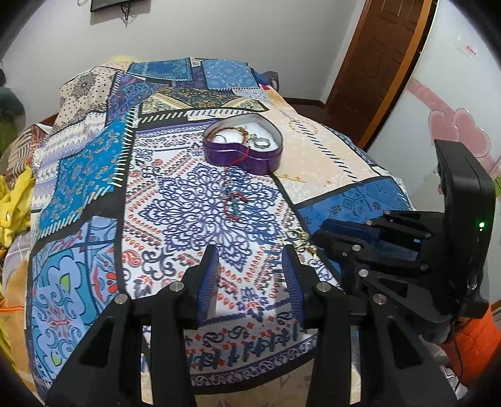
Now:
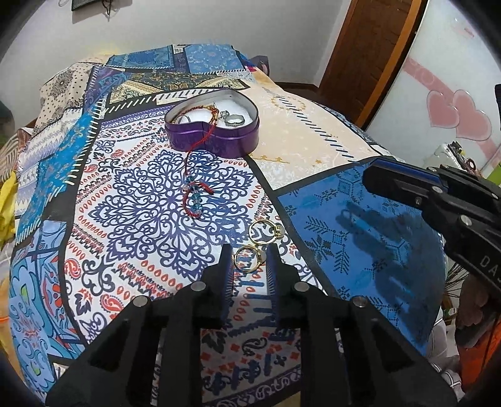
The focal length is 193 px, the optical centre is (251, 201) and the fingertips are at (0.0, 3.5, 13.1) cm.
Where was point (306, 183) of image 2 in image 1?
[319, 199]
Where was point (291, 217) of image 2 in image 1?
[308, 225]
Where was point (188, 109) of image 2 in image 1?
[220, 128]
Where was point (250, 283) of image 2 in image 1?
[279, 271]
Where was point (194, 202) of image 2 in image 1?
[233, 208]
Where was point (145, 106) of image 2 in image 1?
[177, 121]
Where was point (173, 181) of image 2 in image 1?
[213, 191]
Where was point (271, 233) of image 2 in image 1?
[293, 236]
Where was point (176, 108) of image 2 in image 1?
[210, 127]
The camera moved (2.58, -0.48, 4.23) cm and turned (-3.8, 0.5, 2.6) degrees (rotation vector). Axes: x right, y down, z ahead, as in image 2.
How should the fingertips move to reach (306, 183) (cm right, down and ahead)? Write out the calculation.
In image 1: (319, 199)
Lens distortion: too large to triangulate
Depth ≈ 16.6 cm
Right of the camera ≈ 4.9 cm
Down from the camera ≈ -1.6 cm
From the fingertips = (right, down, depth) - fingertips = (4.9, -1.6, 16.6) - (0.0, 3.5, 13.1) = (4.9, -5.1, 3.5) cm
If I closed now, would that point be between the fingertips? no
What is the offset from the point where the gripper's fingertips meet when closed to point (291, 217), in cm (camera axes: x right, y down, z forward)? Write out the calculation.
In image 1: (308, 225)
Lens distortion: too large to triangulate
Depth ≈ 14.8 cm
Right of the camera = (x - centre x) · depth / focal length = (291 - 251) · 14.8 / 193 = 3.1 cm
Down from the camera = (y - centre y) · depth / focal length = (217 - 201) · 14.8 / 193 = 1.2 cm
From the fingertips = (right, down, depth) - fingertips = (3.1, 1.2, 14.8) - (0.0, 3.5, 13.1) = (3.1, -2.3, 1.7) cm
If I closed now, would that point be between the fingertips? no
